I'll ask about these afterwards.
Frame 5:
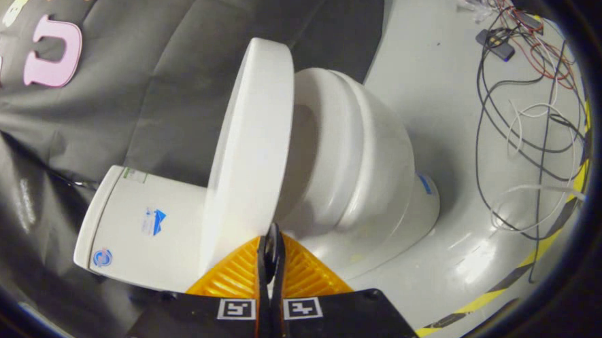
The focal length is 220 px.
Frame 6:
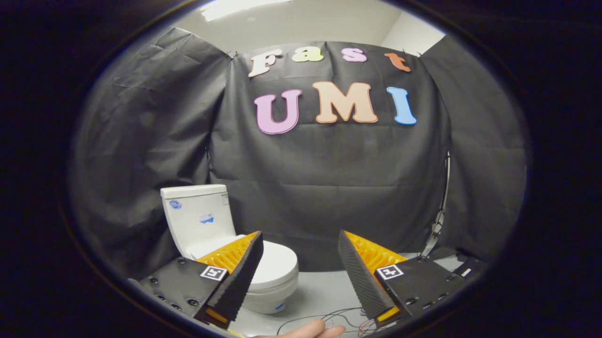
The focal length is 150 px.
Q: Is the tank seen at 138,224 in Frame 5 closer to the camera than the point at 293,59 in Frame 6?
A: yes
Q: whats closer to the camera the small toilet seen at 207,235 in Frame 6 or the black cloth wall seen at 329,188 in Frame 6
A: the small toilet
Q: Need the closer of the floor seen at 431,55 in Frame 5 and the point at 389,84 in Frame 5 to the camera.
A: the floor seen at 431,55 in Frame 5
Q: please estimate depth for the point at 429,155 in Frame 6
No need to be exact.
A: 28 in
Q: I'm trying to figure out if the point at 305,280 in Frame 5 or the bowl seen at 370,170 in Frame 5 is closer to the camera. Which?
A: the point at 305,280 in Frame 5
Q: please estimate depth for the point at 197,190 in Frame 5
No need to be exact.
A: 21 in
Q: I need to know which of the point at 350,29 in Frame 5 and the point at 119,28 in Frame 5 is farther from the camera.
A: the point at 350,29 in Frame 5
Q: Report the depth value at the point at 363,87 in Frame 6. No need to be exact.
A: 29 in
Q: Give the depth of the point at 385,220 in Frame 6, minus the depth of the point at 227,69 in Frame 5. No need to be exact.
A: 7 in
